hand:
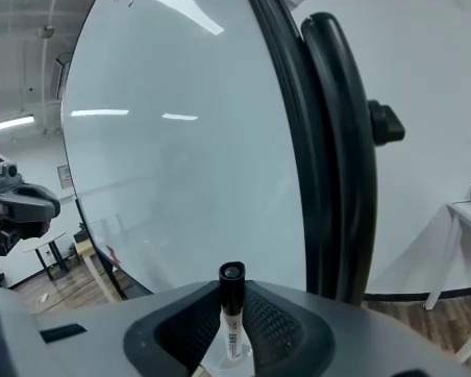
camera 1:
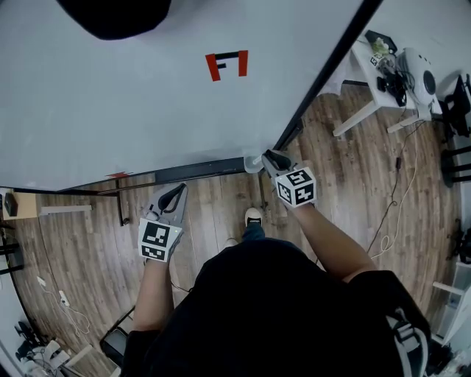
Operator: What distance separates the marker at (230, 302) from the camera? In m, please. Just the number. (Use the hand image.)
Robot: 0.092
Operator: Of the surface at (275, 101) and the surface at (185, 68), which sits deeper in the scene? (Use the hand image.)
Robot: surface at (185, 68)
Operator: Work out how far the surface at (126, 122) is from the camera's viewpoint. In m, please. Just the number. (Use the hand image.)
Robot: 0.183
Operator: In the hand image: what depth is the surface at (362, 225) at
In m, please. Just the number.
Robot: 0.068
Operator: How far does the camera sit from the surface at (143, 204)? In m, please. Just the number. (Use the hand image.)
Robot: 0.204
